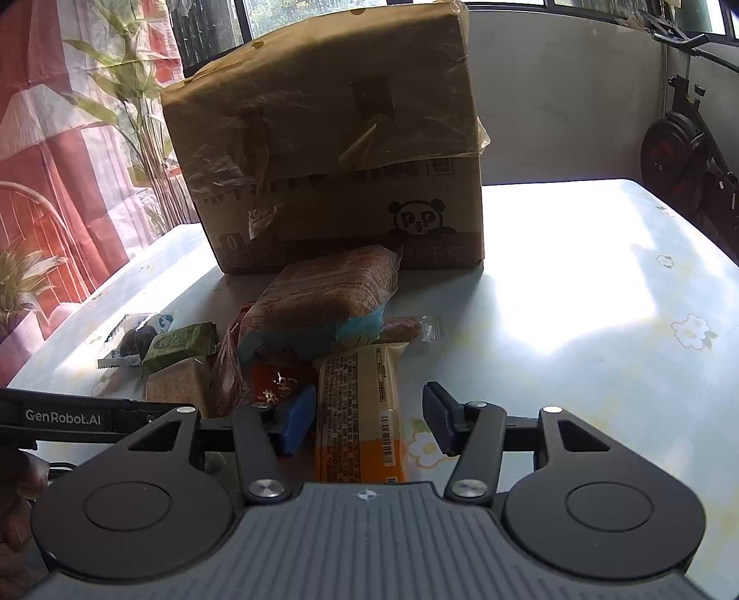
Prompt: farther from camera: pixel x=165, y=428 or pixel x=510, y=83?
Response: pixel x=510, y=83

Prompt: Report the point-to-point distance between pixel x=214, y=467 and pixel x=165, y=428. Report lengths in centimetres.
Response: 10.3 cm

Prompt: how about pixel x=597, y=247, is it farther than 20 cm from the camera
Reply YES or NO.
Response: YES

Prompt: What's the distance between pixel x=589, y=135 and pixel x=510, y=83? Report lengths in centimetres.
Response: 47.6 cm

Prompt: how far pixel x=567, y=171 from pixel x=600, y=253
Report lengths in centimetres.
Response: 148.8 cm

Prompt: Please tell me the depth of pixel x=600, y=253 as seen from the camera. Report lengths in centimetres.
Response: 27.3 cm

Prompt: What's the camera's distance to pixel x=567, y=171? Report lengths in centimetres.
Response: 139.5 cm

